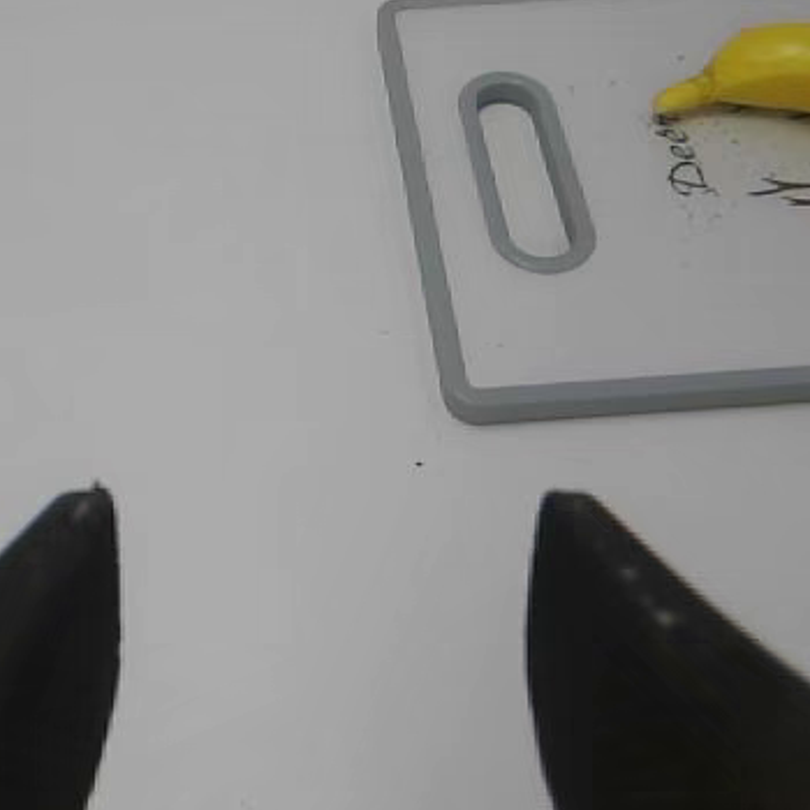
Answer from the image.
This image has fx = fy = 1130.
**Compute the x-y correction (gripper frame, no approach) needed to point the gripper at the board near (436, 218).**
0.048 meters to the right / 0.061 meters down

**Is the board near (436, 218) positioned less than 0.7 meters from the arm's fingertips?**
Yes

